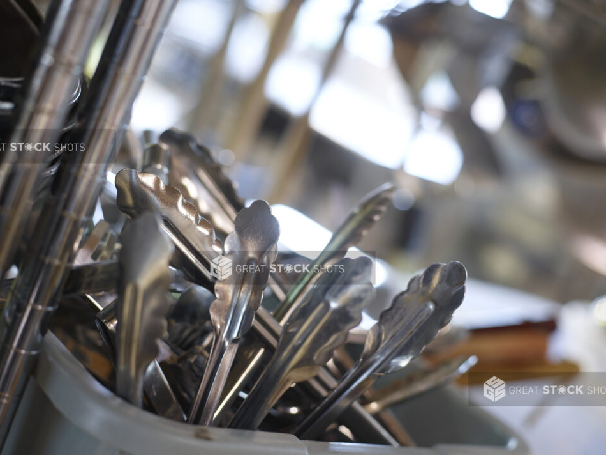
Q: How far away does the metal tong near column 236, row 297 sit from the point where this was shot?
A: 22.6 inches
